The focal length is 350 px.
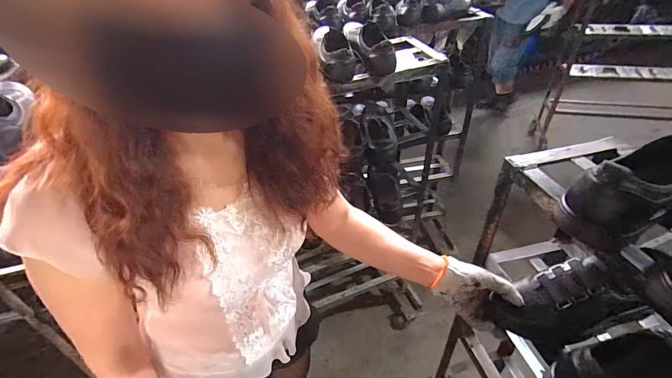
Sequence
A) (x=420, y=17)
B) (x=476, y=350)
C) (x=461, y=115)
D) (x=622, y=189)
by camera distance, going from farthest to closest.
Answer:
(x=461, y=115)
(x=420, y=17)
(x=476, y=350)
(x=622, y=189)

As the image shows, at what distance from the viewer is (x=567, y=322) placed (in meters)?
0.54

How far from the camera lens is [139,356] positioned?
53.4cm

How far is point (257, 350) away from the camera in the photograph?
60.7cm

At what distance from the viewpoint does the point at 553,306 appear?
1.768 ft

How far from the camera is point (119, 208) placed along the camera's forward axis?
0.31m

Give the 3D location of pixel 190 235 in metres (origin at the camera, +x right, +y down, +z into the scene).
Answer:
(-0.166, 0.053, 0.399)

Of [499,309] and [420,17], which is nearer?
[499,309]

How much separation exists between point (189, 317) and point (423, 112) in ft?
4.48

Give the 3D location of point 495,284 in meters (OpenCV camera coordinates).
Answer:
(0.249, 0.149, 0.545)

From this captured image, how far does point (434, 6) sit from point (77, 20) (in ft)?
3.94

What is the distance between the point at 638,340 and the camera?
17.99 inches

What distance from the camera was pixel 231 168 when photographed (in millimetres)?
440

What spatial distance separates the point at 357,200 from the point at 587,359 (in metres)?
0.85

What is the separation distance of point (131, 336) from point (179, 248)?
0.23 metres

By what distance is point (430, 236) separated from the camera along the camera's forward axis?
81.62 inches

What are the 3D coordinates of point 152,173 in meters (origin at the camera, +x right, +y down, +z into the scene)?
(-0.176, -0.015, 0.335)

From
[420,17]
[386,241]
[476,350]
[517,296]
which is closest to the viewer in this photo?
[517,296]

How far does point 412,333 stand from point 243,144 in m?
1.58

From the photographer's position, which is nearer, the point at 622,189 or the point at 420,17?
the point at 622,189

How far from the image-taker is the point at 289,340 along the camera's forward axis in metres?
0.69

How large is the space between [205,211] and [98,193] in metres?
0.13

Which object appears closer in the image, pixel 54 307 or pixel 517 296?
pixel 54 307
